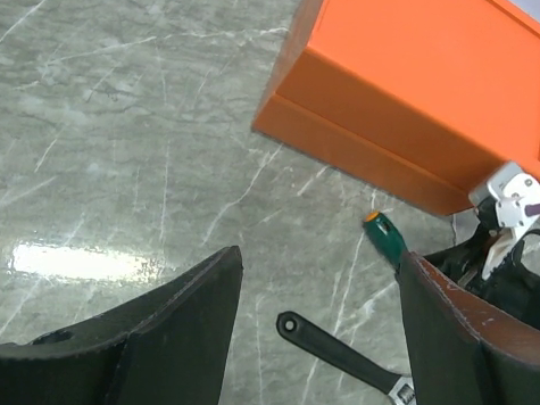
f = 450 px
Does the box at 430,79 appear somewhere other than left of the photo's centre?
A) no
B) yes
B)
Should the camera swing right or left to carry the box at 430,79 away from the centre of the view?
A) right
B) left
B)
